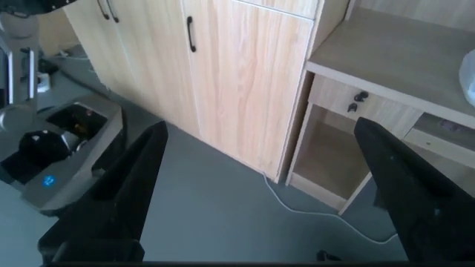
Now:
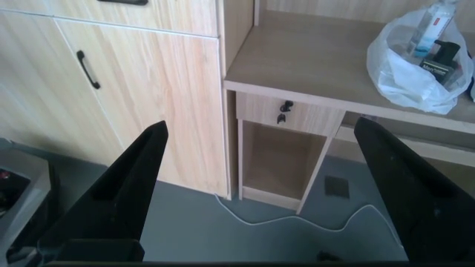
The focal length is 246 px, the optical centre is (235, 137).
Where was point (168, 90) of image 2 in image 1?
[253, 62]
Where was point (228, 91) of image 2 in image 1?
[308, 72]
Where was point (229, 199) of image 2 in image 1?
[276, 182]
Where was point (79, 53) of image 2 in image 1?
[189, 18]
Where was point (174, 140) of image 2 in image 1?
[244, 111]
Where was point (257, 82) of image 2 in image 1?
[338, 68]
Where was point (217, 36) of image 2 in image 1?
[313, 19]
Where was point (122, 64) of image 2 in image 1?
[220, 32]
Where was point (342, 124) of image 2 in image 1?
[415, 126]
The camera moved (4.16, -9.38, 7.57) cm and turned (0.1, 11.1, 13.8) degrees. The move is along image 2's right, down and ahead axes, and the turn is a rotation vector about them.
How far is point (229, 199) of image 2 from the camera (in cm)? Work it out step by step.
In image 1: (276, 182)
Lens distortion: small
With the camera's turn undone = (276, 182) rotated by (-0.1, -11.1, -13.8) degrees = (238, 176)
Parallax in y = 176 - 199 = -23 px
Pixels from centre = 176 - 137 = 39 px
Depth = (focal length * move down - pixels from centre * move ahead) / parallax = (246 * (-9.38) - 39 * 7.57) / (-23) = (-2307.48 - 295.23) / (-23) = -2602.71 / (-23) = 113.2 cm
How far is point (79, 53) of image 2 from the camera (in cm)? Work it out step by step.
In image 1: (189, 18)
Lens distortion: small
With the camera's turn undone = (189, 18) rotated by (-0.1, -11.1, -13.8) degrees = (108, 32)
Parallax in x = 108 - 79 = 29 px
Pixels from centre = 108 - 235 = -127 px
Depth = (focal length * move right - pixels from centre * move ahead) / parallax = (246 * 4.16 - (-127) * 7.57) / 29 = (1023.36 - (-961.39)) / 29 = 1984.75 / 29 = 68.4 cm
